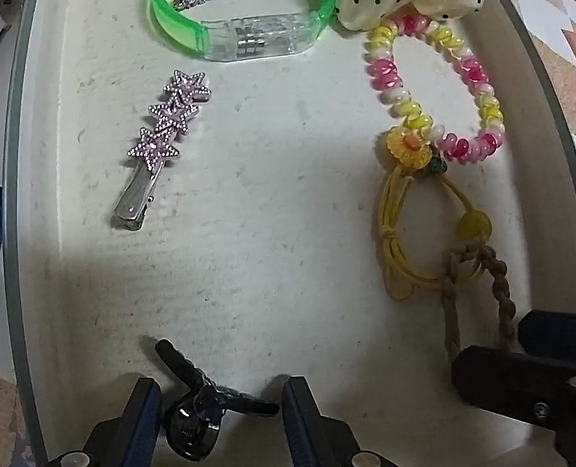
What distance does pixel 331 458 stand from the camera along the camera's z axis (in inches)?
3.00

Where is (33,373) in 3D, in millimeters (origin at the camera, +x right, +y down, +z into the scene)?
(-70, 37, 85)

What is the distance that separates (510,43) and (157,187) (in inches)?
6.93

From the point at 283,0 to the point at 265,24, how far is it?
0.03 meters

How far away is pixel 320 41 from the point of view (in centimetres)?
15.1

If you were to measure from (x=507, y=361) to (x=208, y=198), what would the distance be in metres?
0.11

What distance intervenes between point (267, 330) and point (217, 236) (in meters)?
0.04

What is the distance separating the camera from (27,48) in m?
0.10

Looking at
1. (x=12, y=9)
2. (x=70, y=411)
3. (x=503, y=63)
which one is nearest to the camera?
(x=70, y=411)

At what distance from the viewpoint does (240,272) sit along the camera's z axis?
12.7 cm

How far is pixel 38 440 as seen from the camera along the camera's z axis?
0.08 meters

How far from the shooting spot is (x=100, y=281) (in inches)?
4.65

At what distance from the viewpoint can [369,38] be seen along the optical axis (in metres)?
0.15

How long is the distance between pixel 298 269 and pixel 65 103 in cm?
11.0

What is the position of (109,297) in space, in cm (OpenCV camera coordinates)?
(-5.9, 2.0, 11.8)

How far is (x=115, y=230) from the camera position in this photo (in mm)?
122

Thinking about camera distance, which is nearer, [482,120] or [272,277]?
[272,277]

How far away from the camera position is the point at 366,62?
152 mm

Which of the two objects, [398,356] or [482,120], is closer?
[398,356]

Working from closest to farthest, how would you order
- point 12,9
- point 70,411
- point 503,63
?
point 70,411
point 503,63
point 12,9

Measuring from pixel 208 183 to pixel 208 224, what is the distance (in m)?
0.01

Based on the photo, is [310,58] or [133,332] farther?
[310,58]

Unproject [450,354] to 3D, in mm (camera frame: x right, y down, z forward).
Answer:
(64, 44, 136)
